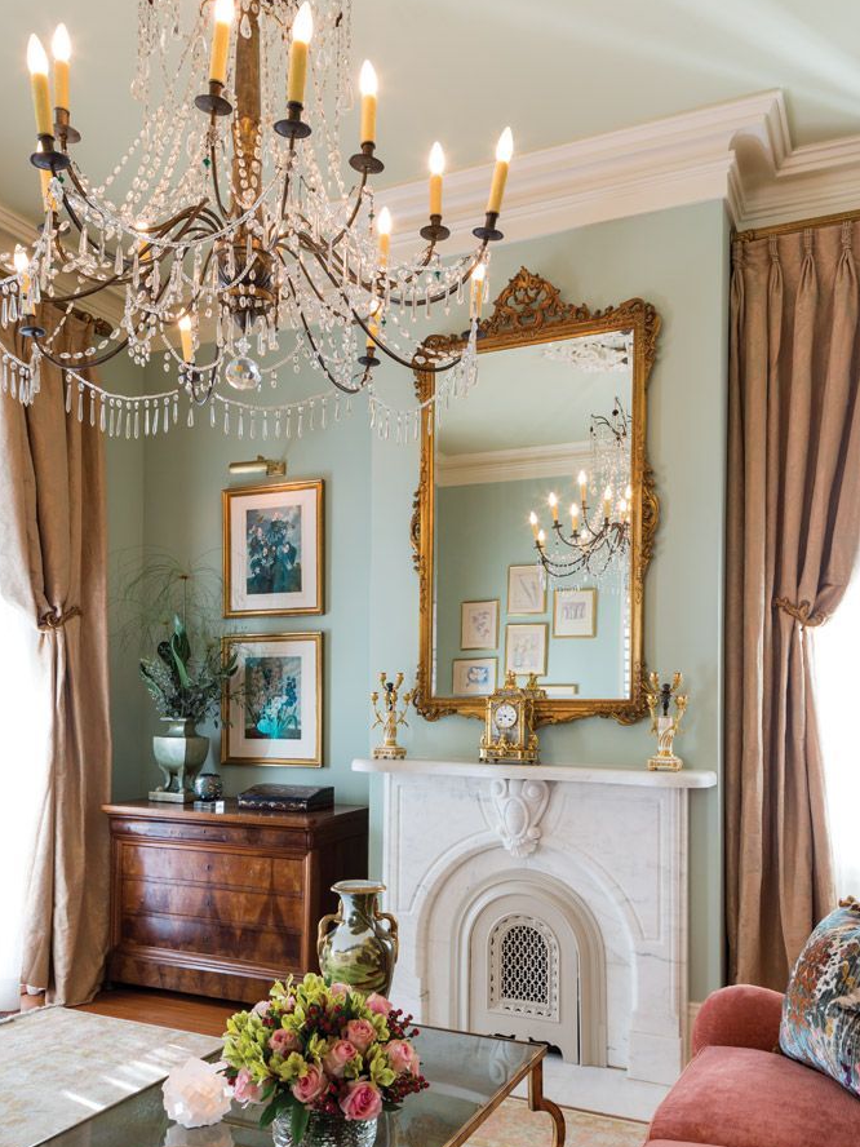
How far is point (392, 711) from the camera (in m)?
3.668
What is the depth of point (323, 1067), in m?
1.597
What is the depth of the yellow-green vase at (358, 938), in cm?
219.9
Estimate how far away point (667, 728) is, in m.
3.217
